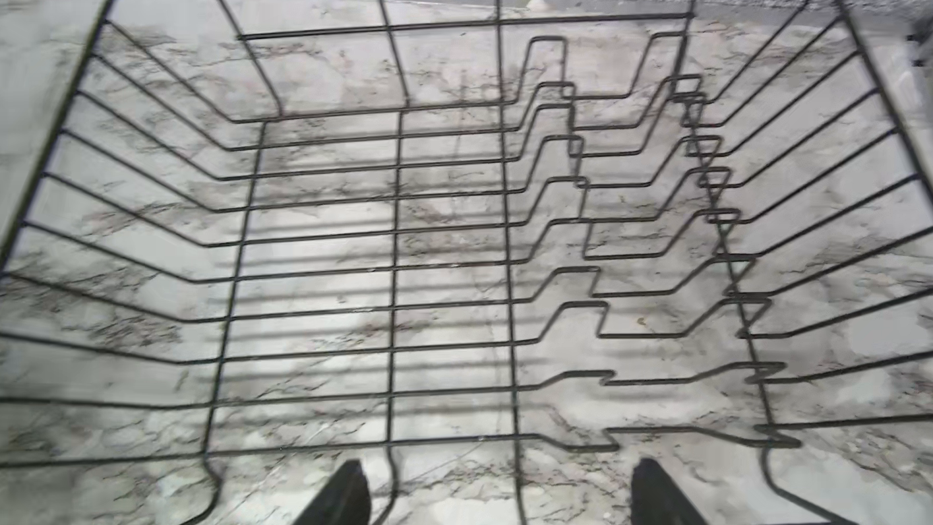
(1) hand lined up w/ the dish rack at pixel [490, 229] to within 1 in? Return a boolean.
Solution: false
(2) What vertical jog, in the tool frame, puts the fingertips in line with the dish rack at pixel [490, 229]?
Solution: down: 2.3 in
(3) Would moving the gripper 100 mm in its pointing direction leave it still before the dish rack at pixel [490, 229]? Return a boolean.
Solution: true
